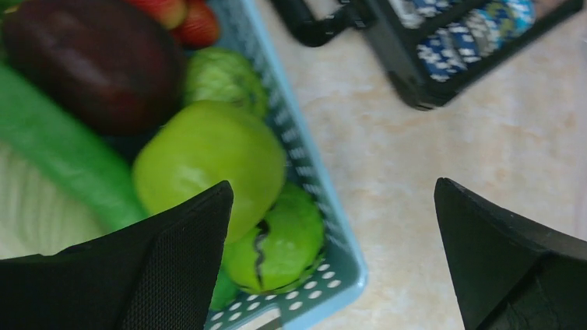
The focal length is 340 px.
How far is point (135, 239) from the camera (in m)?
0.083
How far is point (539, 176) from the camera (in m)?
0.363
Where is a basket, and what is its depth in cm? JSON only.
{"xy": [333, 287], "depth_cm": 22.8}
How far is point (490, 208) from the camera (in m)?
0.106
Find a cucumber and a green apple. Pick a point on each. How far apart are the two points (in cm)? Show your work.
Cucumber: at (54, 141), depth ≈ 15.6 cm
Green apple: at (214, 146), depth ≈ 16.3 cm
Gap across the image ≈ 7.3 cm
Depth gap = 16.3 - 15.6 = 0.7 cm
Total distance = sqrt(gap across the image^2 + depth gap^2) = sqrt(7.3^2 + 0.7^2) = 7.3 cm
